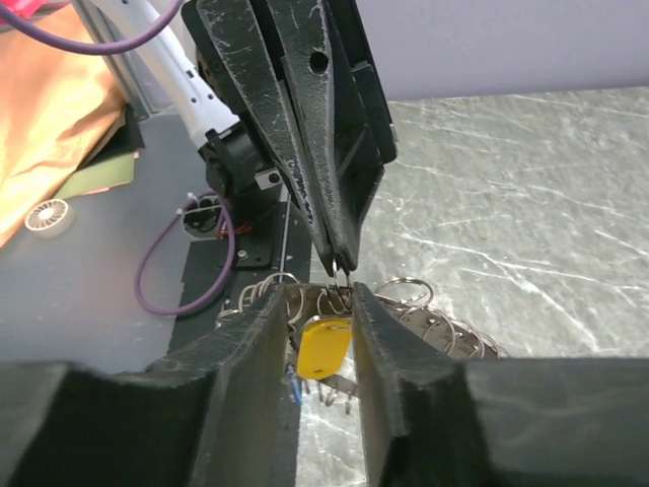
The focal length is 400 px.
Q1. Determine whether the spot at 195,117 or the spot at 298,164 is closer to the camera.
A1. spot at 298,164

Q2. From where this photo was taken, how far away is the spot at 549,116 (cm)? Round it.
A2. 65

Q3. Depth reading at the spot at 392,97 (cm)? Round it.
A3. 74

